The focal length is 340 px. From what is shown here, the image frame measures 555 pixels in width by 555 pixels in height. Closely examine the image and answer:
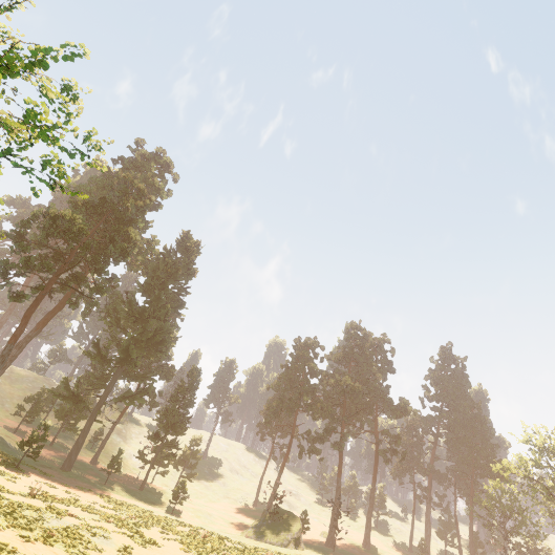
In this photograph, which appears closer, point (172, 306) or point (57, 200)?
point (172, 306)

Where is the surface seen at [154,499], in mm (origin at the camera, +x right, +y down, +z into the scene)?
(-14385, 26539, 38930)

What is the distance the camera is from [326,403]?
54864 millimetres

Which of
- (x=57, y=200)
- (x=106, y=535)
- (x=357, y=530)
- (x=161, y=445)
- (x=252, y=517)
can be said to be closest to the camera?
(x=106, y=535)

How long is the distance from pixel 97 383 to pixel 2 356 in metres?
13.9

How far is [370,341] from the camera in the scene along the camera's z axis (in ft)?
208

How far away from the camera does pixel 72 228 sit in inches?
1364

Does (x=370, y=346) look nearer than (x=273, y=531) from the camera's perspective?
No

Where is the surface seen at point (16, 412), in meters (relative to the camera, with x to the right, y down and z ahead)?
(-34.24, 18.14, 45.15)

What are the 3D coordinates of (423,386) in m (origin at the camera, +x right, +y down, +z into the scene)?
(32.10, 24.17, 70.24)

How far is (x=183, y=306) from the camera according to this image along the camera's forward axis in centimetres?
4555

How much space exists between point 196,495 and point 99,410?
29108 mm

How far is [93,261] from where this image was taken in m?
38.4

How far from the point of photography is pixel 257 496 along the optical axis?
195 feet

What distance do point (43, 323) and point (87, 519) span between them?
2929 centimetres

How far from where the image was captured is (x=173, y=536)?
877 inches

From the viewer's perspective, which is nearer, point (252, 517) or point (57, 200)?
point (252, 517)

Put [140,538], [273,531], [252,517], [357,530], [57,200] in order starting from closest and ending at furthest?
[140,538]
[273,531]
[252,517]
[357,530]
[57,200]

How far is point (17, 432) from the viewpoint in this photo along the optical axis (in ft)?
148

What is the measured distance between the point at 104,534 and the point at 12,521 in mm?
5050

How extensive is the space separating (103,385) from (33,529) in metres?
29.4

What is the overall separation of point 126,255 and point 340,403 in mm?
42458

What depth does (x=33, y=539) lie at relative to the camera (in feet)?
42.8
